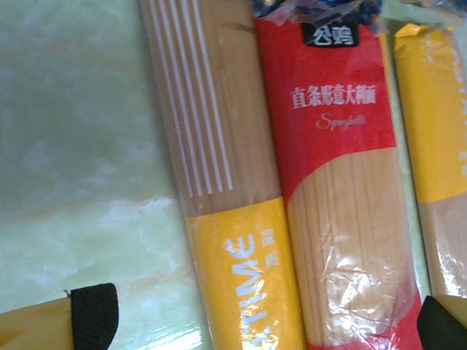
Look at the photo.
Operator question: is the yellow bag at pixel (238, 263) to the gripper's left in this view?
[A] No [B] Yes
B
How far must the end effector move forward until its tips are level with the red bag at pixel (347, 196)?
[A] 10 cm [B] 2 cm [C] 6 cm [D] 4 cm
A
side-to-side offset of the red bag at pixel (347, 196) from fingertips
[A] 5 cm to the right [B] 5 cm to the left
A
How far in front of the tool tip does the yellow bag at pixel (238, 263) sit along the gripper's axis, ignoring sideways offset?
[A] 7 cm [B] 14 cm
A
